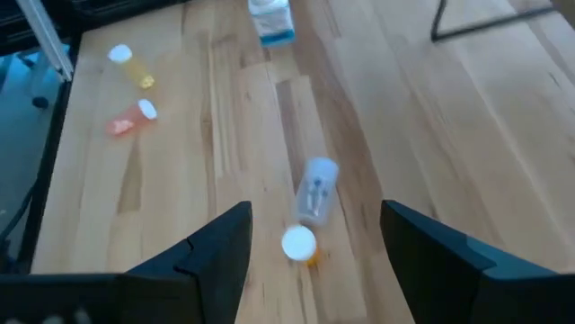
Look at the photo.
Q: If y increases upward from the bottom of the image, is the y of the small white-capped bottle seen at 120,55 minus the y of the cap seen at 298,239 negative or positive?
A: positive
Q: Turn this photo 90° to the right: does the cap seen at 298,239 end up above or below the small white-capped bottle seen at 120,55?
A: below
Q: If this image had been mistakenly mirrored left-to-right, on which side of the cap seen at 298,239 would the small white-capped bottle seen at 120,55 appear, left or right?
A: right
